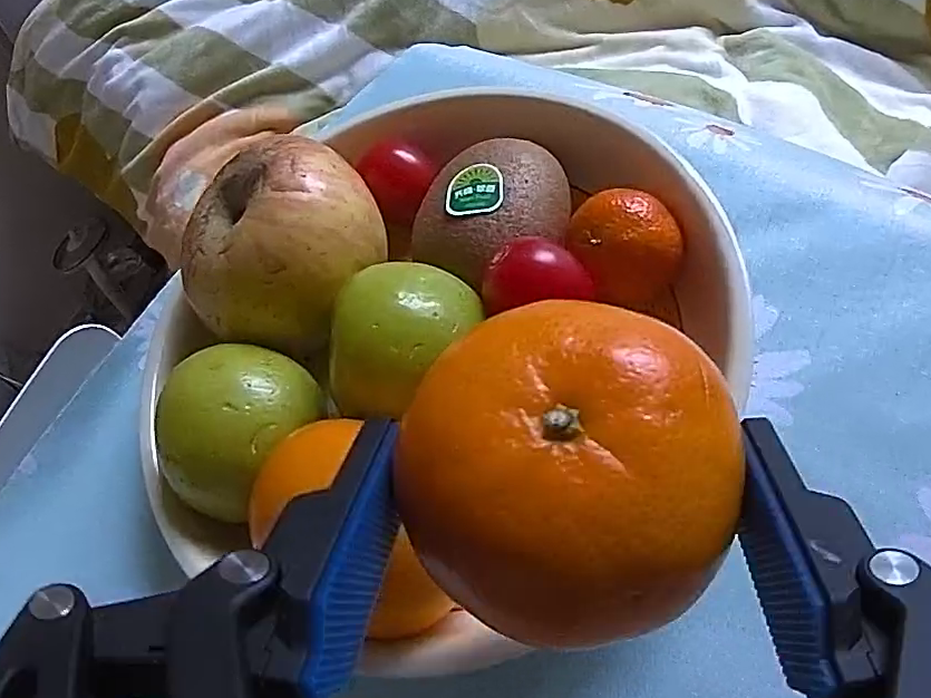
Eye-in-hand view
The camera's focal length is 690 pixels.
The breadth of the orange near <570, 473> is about 2.1 inches.
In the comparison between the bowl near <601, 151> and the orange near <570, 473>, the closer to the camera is the orange.
